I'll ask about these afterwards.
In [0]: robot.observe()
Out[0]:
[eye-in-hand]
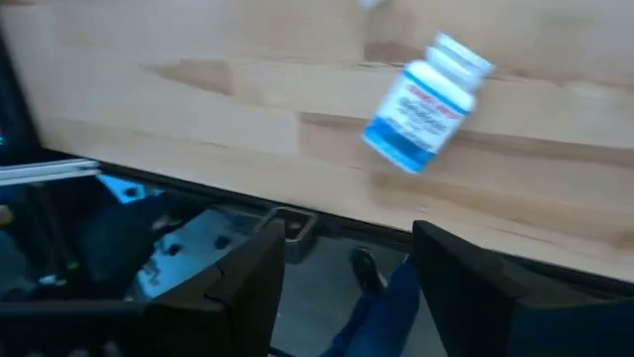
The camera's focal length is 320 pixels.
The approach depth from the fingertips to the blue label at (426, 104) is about 11 centimeters.
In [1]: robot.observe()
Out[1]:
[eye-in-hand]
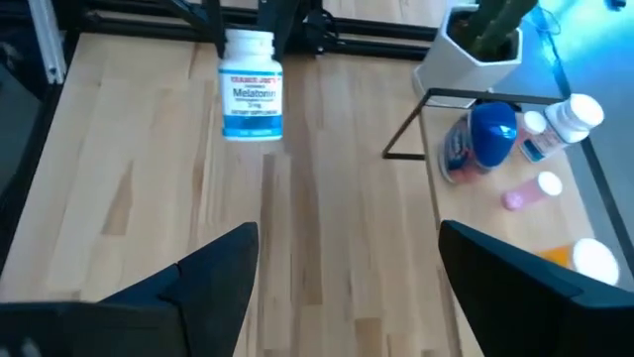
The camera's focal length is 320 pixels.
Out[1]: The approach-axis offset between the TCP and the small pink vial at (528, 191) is 22 centimeters.
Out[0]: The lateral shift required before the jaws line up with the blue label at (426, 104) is 5 centimeters to the right.
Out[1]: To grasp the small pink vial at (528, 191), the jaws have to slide right.
